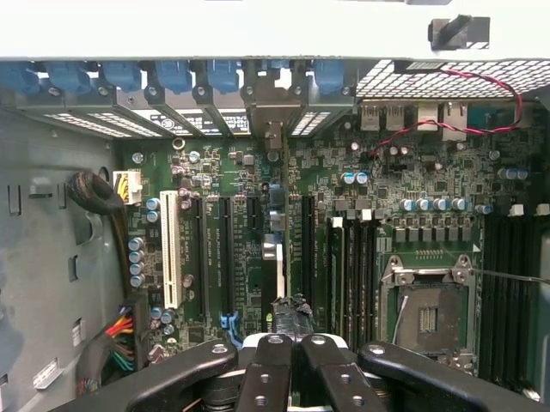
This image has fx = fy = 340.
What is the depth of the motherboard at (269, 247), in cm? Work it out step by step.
Real size ≈ 27.3 cm
Edge pixels: (130, 251), (483, 243)
Apparent size = √((483 - 130)² + (251 - 243)²) = 353 px
Distance from the camera = focal length · real size / apparent size = 340 · 27.3 / 353 = 26.3 cm
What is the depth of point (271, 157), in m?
0.252
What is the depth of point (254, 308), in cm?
26.1
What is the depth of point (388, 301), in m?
0.264
